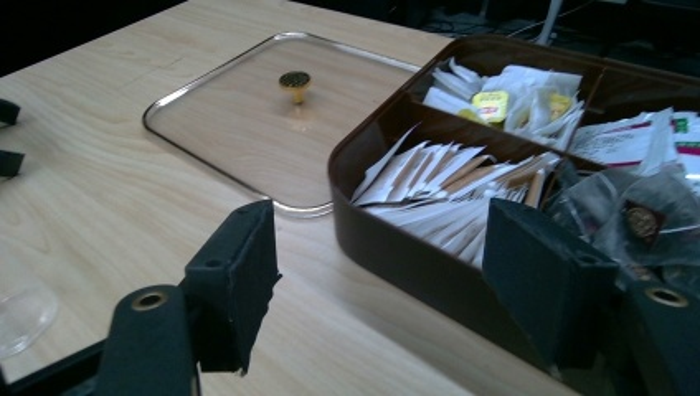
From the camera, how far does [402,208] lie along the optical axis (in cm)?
23.1

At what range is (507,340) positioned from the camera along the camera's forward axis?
0.199 m

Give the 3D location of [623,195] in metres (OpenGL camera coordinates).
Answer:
(0.151, 0.001, -0.196)

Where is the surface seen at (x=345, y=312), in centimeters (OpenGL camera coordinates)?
(-0.2, -7.2, -22.6)

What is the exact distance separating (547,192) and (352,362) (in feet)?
0.511

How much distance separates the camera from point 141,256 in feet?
0.849

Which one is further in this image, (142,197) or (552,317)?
(142,197)

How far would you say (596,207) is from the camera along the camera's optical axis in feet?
0.679

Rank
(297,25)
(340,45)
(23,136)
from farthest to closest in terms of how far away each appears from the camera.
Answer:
1. (297,25)
2. (340,45)
3. (23,136)

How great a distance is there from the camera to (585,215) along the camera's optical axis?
0.677 ft

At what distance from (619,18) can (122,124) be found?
2096mm

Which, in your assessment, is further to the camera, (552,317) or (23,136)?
(23,136)

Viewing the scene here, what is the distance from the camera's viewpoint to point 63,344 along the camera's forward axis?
21.8 cm

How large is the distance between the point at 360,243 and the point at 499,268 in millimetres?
137

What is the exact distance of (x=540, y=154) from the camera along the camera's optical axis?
248mm

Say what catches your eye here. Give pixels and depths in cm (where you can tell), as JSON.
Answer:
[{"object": "crinkled clear wrappers", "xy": [644, 215]}, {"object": "brown compartment box", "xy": [397, 248], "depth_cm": 20.3}, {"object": "white paper sachets", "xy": [438, 193], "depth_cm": 23.7}]

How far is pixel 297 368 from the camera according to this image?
205 mm

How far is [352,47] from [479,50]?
0.176 metres
